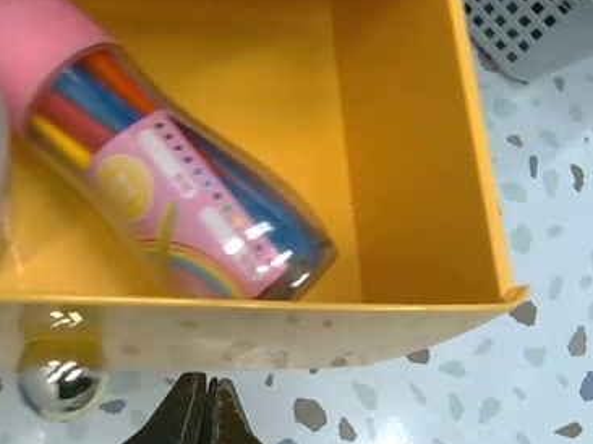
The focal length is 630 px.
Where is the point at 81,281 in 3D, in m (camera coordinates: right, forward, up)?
(-0.066, 0.188, -0.018)

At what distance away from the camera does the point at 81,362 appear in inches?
6.25

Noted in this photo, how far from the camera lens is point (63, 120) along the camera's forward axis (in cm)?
17.1

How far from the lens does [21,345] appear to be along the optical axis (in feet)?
0.502

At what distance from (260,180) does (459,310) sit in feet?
0.208

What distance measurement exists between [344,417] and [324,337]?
6.53 inches

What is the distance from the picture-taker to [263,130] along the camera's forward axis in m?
0.223

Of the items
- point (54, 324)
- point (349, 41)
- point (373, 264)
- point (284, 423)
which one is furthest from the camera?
point (284, 423)

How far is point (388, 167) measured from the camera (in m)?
0.208

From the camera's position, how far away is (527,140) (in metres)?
0.428

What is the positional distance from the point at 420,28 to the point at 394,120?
2.8 cm

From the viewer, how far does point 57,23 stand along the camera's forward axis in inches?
6.99

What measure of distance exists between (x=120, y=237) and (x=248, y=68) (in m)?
0.084

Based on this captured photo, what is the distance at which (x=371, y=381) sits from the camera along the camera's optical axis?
0.327 meters

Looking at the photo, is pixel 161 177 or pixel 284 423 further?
pixel 284 423

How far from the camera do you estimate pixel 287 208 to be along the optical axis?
174 millimetres

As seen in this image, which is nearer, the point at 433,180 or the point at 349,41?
the point at 433,180

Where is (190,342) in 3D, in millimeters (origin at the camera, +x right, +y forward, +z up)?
(-27, 160, -31)

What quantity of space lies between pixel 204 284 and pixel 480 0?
12.48 inches

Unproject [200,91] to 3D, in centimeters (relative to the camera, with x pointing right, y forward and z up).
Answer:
(-3.3, 22.0, 4.4)

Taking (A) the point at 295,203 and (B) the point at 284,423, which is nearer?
(A) the point at 295,203

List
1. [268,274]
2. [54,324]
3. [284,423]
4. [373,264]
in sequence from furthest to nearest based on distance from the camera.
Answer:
[284,423] > [373,264] > [268,274] > [54,324]

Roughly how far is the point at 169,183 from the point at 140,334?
40mm
